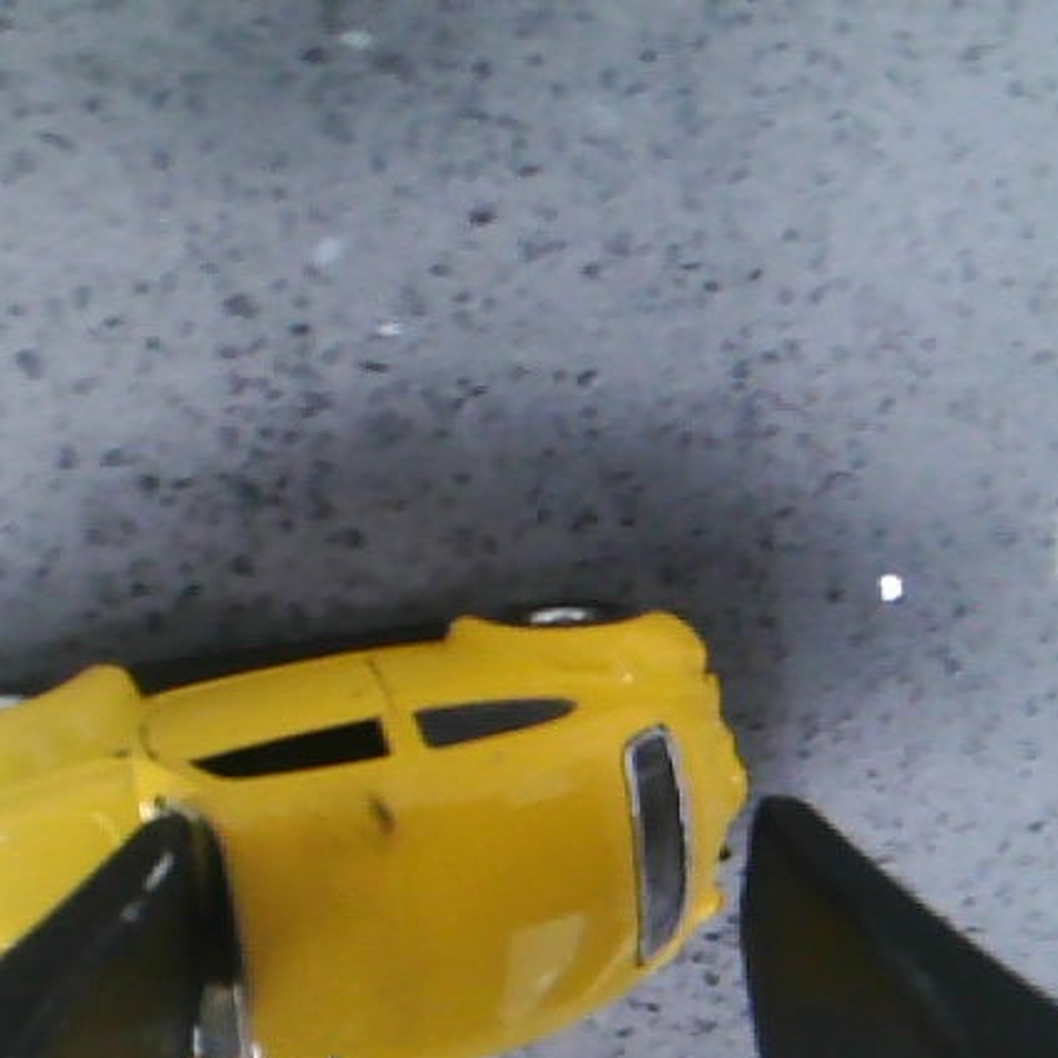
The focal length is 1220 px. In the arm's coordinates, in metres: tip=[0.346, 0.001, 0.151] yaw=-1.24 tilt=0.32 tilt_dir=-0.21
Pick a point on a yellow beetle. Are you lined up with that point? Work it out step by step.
Yellow beetle: pixel (469, 822)
Where the gripper would land: (493, 902)
Gap right in the picture ≈ -0.002 m
Gap up in the picture ≈ 0.008 m
Picture right, in the arm's axes = (cos(yaw), sin(yaw)) = (cos(-1.24), sin(-1.24)) = (0.325, -0.946)
Picture up, in the arm's axes = (-sin(yaw), cos(yaw)) = (0.946, 0.325)
Move = gap right × picture right + gap up × picture up = -0.002 × (0.325, -0.946) + 0.008 × (0.946, 0.325) = (0.007, 0.004) m
New position = tip + move = (0.346, 0.001) + (0.007, 0.004) = (0.353, 0.005) m
Length of the move = √(0.007² + 0.004²) = 0.008 m
Lined up (within 0.02 m)? 0.008 < 0.02, so yes
